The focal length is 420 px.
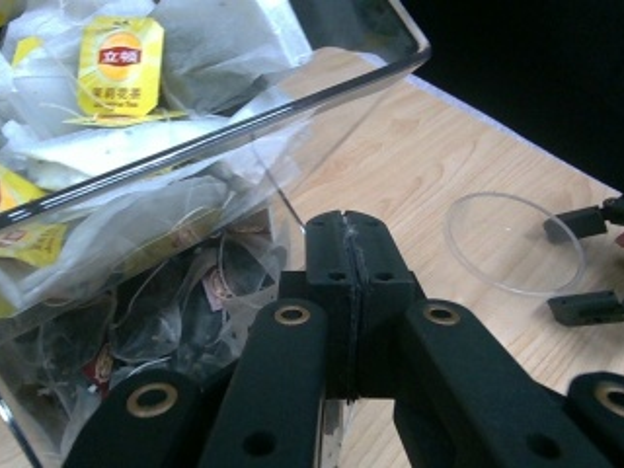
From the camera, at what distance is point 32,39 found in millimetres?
148

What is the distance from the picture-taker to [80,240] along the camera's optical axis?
9.1cm

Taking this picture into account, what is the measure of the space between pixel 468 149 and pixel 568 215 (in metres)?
0.13

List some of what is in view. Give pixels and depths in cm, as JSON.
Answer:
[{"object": "tea-bag box", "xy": [182, 147], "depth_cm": 8.4}]

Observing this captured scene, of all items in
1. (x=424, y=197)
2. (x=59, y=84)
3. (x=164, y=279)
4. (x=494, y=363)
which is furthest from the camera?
(x=424, y=197)

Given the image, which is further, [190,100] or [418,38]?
[190,100]

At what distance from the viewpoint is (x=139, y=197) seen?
0.09m

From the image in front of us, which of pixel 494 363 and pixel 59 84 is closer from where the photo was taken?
pixel 494 363

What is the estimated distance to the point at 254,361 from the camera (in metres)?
0.06

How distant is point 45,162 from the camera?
0.368 ft

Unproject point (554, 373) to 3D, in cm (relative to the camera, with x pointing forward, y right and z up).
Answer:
(27.2, 15.5, -8.9)

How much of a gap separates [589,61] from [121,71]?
1.22 m

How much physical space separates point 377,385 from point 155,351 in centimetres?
12.2

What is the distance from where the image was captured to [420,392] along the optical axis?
72mm

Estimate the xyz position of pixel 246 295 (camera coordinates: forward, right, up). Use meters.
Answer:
(0.194, -0.030, -0.028)

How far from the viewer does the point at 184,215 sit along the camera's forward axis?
0.385 ft

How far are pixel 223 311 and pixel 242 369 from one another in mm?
135

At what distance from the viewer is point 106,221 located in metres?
0.09
